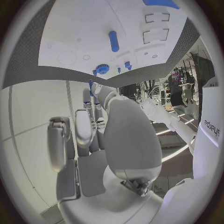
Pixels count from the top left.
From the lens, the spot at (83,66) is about 212 mm away.
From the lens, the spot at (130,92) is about 2132 mm away.
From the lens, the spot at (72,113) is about 876 mm away.
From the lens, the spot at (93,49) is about 141 mm away.
